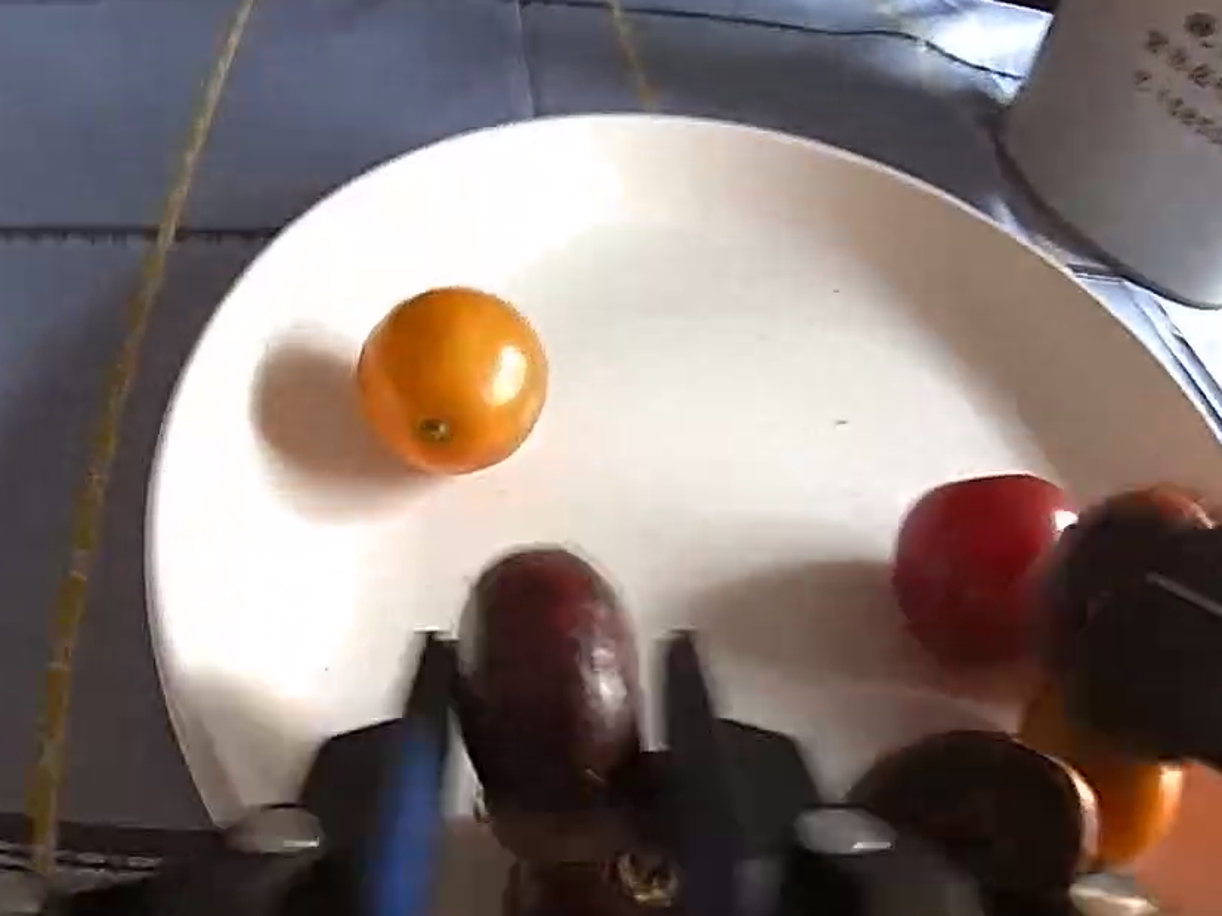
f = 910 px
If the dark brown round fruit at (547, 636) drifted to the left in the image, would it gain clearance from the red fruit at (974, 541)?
yes

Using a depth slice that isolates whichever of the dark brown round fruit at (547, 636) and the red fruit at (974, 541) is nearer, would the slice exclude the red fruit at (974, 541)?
yes

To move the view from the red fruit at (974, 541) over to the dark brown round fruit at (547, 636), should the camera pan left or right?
left

